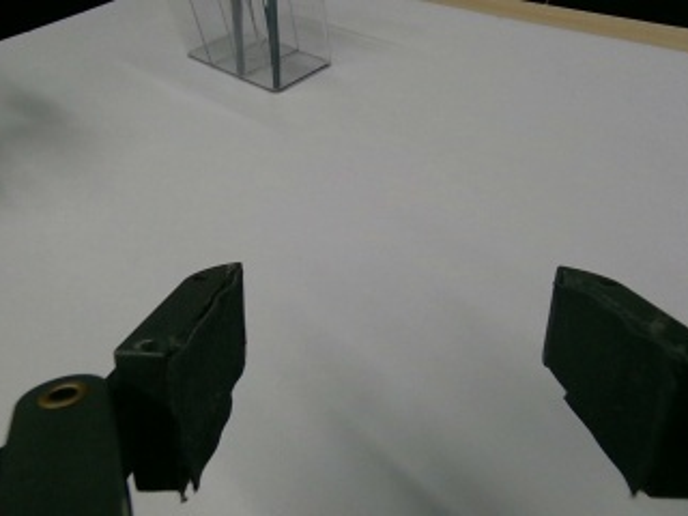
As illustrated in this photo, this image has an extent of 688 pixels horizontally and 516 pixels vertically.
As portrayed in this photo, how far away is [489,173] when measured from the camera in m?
0.249

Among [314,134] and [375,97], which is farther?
[375,97]

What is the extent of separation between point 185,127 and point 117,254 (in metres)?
0.120

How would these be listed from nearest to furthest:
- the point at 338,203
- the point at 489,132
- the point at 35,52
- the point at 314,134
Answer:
the point at 338,203, the point at 489,132, the point at 314,134, the point at 35,52

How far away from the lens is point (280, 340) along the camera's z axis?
0.632 feet

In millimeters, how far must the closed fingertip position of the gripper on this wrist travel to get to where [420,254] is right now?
106

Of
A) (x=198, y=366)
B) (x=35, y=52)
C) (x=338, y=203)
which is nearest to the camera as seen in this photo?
(x=198, y=366)

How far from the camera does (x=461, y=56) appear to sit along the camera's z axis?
0.348m

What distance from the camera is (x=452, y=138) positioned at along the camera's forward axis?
0.904ft

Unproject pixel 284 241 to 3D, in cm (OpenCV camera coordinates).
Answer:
(-2.9, -0.8, 23.2)

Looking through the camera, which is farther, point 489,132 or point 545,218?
point 489,132

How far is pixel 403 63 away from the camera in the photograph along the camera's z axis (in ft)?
1.153

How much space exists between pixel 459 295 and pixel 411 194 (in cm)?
7.0

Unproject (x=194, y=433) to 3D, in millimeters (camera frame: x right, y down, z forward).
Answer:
(-23, 27, 72)

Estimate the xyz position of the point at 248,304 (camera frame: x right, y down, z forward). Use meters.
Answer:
(-0.042, 0.021, 0.208)

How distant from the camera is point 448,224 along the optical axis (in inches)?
8.91

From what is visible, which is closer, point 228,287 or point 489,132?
point 228,287

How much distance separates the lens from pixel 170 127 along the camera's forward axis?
32.6 cm

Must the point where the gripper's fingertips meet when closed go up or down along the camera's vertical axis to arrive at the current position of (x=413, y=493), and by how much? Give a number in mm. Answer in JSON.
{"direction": "down", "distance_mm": 68}

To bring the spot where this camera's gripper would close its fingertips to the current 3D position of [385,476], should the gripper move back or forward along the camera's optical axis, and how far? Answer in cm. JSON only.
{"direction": "forward", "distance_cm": 3.9}

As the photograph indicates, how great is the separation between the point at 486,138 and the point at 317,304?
148 millimetres

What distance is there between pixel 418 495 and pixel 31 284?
0.690 ft

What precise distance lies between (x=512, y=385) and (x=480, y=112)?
18.6 cm

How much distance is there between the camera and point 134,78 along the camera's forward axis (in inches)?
15.44

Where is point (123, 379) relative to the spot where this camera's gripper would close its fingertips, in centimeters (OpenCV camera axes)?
(-4.2, 1.1, -4.5)

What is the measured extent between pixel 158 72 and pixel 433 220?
295 mm

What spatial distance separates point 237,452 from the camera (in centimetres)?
16.3
